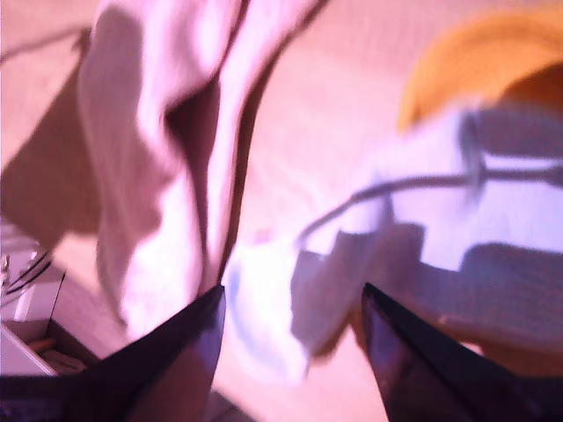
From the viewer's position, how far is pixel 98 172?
0.657 ft

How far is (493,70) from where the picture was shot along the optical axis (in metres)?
0.128

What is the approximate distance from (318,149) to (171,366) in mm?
127

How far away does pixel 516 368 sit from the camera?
0.514 feet

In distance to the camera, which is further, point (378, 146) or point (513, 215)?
point (378, 146)

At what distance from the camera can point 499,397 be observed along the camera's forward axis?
0.200ft

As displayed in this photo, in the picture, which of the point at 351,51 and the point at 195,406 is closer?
the point at 195,406

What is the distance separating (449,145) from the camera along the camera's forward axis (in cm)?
12.5

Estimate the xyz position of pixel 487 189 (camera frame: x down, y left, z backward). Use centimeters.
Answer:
(-0.7, -6.3, -12.6)

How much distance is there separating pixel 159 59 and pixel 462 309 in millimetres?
165

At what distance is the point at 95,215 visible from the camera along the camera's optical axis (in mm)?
248

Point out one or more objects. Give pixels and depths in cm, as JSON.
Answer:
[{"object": "pink sock", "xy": [159, 176], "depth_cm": 19.0}, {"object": "white sock", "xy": [493, 202], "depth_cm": 12.7}]

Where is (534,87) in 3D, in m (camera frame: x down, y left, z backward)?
(-0.039, -0.077, -0.125)

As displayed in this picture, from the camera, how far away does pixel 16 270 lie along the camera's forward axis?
1199 mm

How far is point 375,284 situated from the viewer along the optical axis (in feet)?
0.493

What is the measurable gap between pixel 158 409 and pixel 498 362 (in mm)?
136

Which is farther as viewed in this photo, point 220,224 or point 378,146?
point 220,224

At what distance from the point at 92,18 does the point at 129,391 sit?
24.7 cm
